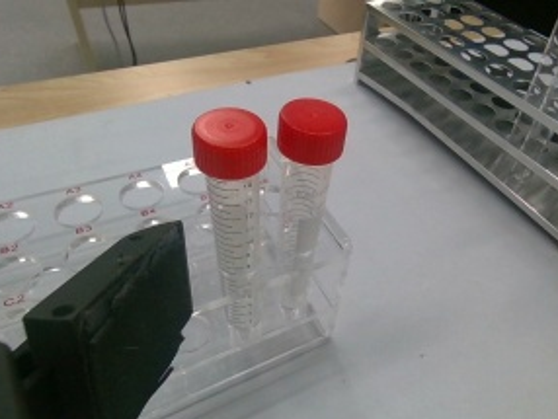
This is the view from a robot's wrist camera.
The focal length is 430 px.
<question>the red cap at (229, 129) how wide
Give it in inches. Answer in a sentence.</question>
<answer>The red cap at (229, 129) measures 0.8in across.</answer>
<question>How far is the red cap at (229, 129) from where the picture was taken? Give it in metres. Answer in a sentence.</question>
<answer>From where the picture was taken, the red cap at (229, 129) is about 0.116m away.</answer>
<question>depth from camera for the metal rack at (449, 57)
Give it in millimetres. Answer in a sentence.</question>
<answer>The distance between the lens and the metal rack at (449, 57) is 300mm.</answer>
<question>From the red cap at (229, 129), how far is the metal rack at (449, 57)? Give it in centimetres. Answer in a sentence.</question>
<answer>The Euclidean distance from the red cap at (229, 129) to the metal rack at (449, 57) measures 23.5cm.</answer>
